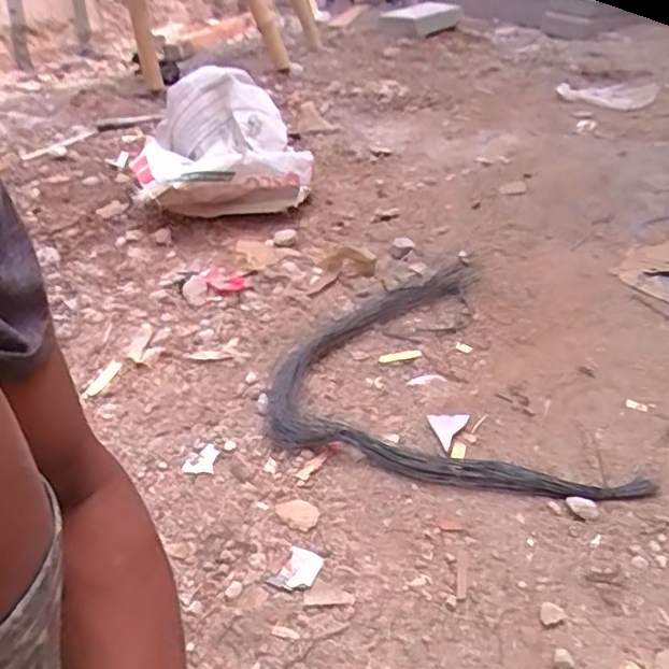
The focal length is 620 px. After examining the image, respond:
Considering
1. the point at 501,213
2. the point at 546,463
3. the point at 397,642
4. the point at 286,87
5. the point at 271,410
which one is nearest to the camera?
the point at 397,642

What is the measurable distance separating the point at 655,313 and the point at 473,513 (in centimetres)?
42.0

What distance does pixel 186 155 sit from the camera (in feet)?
4.13

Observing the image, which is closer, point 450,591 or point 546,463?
point 450,591

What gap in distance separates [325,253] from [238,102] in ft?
1.41

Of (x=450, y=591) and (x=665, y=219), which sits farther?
(x=665, y=219)

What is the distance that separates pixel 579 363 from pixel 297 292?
0.42 meters

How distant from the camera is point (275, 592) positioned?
1.853 feet

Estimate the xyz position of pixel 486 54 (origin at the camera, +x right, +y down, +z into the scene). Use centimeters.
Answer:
(49.4, -90.9, 200.6)

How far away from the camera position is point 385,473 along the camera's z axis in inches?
26.63

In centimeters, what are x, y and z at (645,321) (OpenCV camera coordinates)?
(42.4, -1.8, 84.2)

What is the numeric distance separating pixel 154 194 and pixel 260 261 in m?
0.23

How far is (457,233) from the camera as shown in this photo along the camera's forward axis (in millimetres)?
1081

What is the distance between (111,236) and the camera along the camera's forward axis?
3.707ft

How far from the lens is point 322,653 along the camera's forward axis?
527 millimetres

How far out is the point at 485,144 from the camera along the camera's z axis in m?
1.41

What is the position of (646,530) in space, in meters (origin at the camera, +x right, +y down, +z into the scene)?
(0.303, 0.190, 0.599)

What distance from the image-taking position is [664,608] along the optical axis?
1.774ft

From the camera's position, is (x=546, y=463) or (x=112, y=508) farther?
(x=546, y=463)

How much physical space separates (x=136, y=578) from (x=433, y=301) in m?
0.67

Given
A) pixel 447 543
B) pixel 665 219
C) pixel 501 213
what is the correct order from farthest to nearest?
pixel 501 213 → pixel 665 219 → pixel 447 543

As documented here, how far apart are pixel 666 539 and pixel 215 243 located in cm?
82.9

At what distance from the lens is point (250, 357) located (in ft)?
2.77
